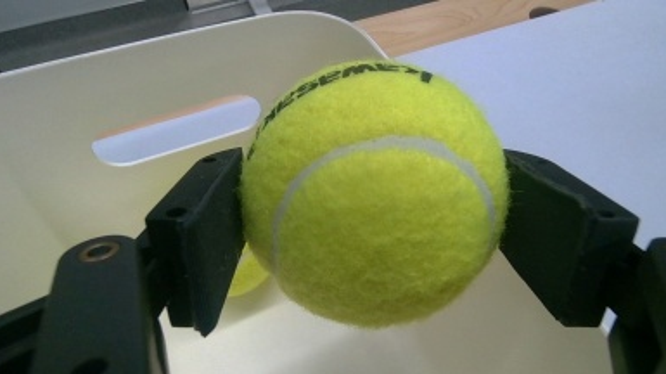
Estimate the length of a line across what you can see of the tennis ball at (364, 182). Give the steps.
Real span ≈ 5.2 cm
Edge pixels: (281, 99), (467, 285)
Span in the image = √((467 - 281)² + (285 - 99)²) = 263 px
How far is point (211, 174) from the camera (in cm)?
8.7
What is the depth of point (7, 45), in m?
1.433
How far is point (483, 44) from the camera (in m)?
0.396
